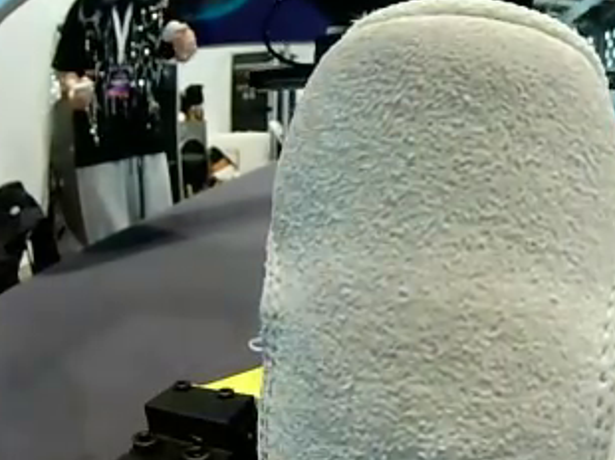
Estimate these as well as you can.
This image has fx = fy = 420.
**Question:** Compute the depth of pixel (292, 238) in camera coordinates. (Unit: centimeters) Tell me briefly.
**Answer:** 6.6 centimetres, roughly.

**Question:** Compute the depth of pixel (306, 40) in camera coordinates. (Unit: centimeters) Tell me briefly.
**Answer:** 172.1 centimetres, roughly.

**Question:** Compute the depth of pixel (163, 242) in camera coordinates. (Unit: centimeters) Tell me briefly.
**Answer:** 38.3 centimetres, roughly.

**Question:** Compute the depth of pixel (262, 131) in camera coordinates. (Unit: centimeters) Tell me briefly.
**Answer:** 461.3 centimetres, roughly.

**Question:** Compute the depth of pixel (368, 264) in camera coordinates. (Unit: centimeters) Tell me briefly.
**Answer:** 5.6 centimetres, roughly.

